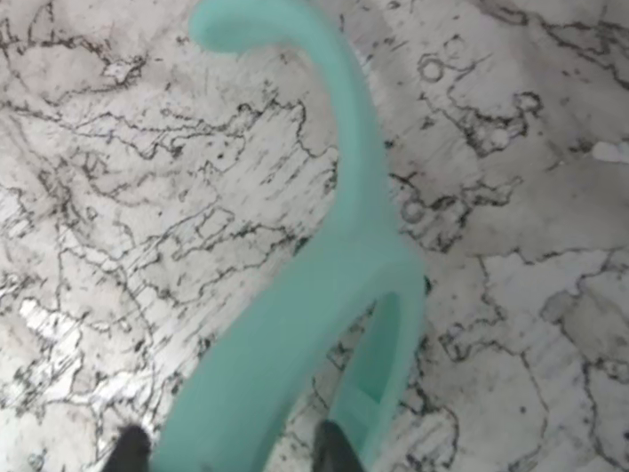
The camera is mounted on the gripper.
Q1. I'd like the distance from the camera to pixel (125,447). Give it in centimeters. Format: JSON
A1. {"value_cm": 8.9}

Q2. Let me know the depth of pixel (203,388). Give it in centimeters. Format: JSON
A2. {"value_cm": 8.7}

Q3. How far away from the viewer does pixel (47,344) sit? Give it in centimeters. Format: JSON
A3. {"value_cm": 14.3}

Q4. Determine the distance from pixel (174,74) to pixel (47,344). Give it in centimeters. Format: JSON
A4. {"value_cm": 6.8}

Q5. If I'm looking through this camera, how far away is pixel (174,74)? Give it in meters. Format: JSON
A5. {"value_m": 0.139}

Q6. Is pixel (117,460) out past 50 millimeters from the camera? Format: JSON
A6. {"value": true}

